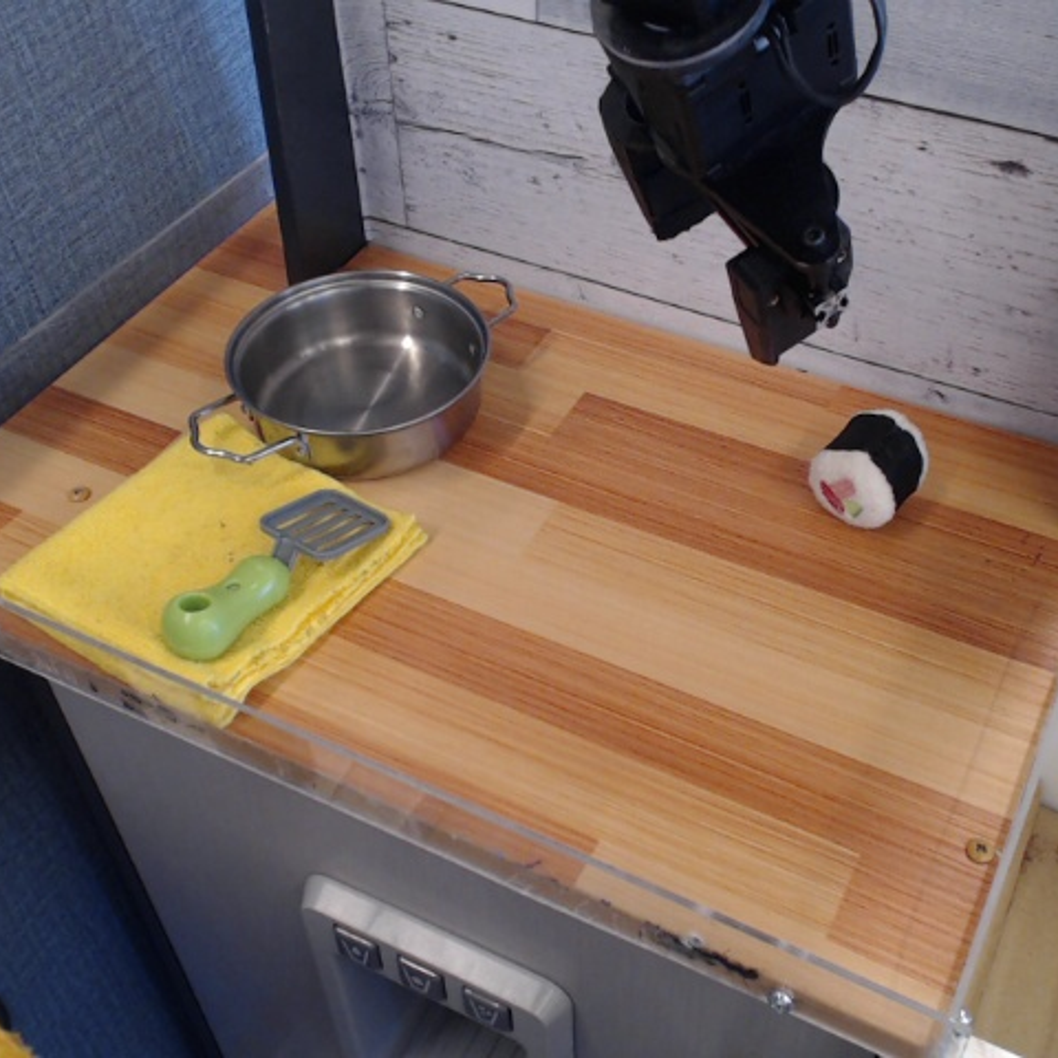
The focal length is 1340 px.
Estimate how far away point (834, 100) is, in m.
0.327
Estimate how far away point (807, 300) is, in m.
0.327
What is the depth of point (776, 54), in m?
0.304
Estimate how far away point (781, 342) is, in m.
0.358
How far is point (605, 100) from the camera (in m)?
0.363
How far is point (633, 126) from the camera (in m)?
0.361
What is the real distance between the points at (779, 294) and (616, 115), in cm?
7.2
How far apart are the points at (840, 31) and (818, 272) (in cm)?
5.5
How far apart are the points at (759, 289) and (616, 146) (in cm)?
7.3
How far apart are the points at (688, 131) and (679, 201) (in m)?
0.082
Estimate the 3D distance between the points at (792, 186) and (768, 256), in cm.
1.9
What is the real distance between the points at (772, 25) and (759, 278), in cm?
6.0
